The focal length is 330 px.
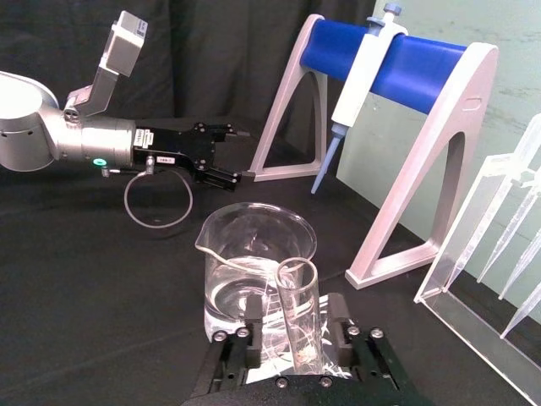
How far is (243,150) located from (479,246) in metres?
0.554

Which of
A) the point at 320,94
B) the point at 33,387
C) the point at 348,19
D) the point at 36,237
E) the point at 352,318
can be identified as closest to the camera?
the point at 33,387

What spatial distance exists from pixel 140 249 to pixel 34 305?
120 mm

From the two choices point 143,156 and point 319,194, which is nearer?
point 143,156

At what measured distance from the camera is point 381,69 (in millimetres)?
389

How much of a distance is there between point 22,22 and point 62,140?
1.405 feet

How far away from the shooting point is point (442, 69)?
0.329 meters

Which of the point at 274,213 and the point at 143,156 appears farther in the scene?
the point at 143,156

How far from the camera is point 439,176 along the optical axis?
76.6 centimetres

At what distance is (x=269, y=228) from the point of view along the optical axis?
0.317 metres

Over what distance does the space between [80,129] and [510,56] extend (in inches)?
28.42

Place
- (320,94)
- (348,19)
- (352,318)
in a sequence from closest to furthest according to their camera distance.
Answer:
(352,318), (320,94), (348,19)

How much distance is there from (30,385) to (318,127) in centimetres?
53.0

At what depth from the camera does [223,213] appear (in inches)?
11.35

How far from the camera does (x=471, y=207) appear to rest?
0.322m

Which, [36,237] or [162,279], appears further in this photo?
[36,237]

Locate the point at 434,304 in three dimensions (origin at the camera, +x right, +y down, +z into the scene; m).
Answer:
(0.193, 0.118, 0.388)

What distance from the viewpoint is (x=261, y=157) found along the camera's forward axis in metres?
0.582

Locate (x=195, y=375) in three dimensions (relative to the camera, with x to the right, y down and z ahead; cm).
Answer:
(-6.4, 14.9, 28.7)

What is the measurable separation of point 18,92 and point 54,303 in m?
0.220

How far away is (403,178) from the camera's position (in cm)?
34.9

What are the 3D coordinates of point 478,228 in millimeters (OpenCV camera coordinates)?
(210, 25, 333)

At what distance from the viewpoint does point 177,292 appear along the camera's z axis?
0.360m
